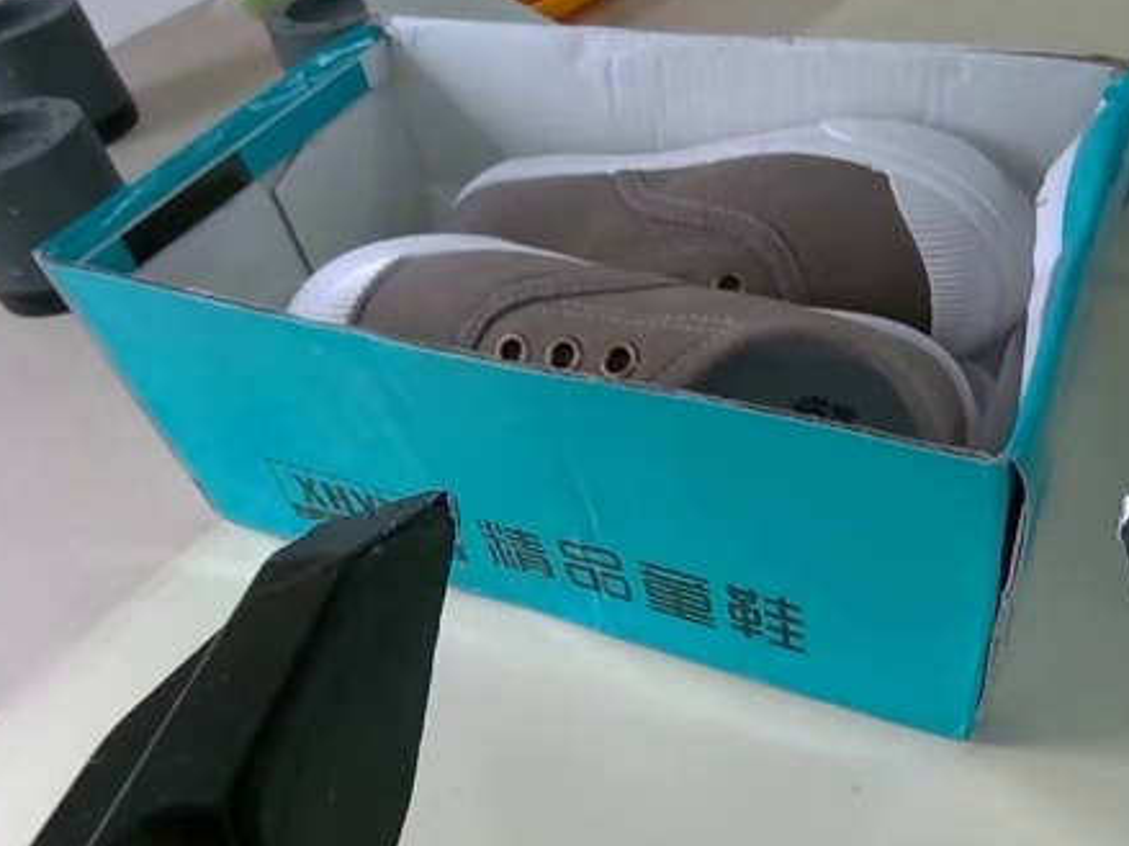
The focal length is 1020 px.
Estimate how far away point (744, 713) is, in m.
0.197
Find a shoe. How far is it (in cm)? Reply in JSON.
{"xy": [487, 297], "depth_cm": 19.8}
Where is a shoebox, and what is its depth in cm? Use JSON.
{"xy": [829, 561], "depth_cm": 16.3}
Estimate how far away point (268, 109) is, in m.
0.250
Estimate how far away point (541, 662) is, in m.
0.211
